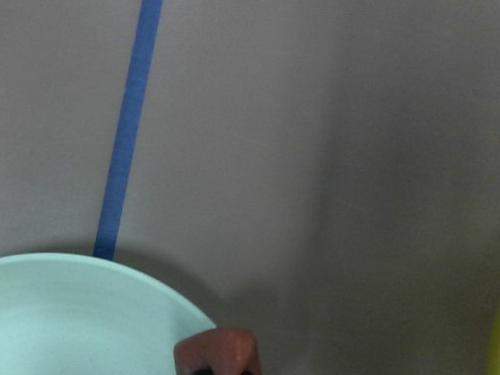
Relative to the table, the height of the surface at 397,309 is 0.0 centimetres.
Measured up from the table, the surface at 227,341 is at 8.0 centimetres.
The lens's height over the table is 23.2 centimetres.
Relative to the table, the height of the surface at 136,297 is 1.5 centimetres.
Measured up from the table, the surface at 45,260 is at 2.2 centimetres.
